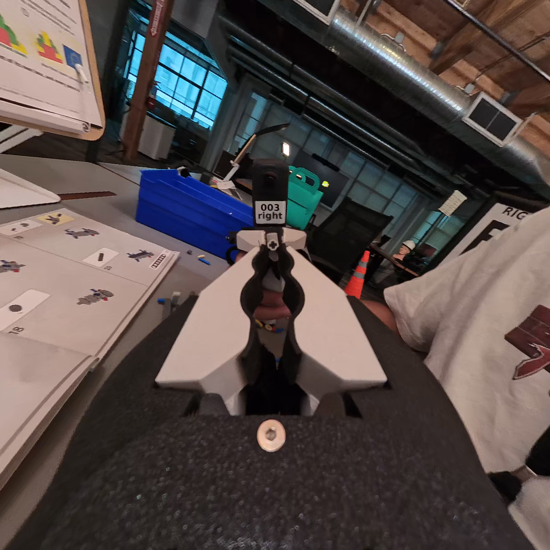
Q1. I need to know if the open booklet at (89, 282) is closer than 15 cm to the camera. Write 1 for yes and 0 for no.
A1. 0

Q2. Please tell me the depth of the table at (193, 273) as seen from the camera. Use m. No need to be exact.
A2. About 0.41 m.

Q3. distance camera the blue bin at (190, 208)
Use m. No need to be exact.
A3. About 0.47 m from the camera.

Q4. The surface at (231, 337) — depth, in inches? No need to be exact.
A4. The camera is 3 in from the surface at (231, 337).

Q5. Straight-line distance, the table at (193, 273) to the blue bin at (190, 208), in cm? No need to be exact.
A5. I'd say 15 cm.

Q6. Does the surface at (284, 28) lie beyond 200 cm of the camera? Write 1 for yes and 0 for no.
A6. 1

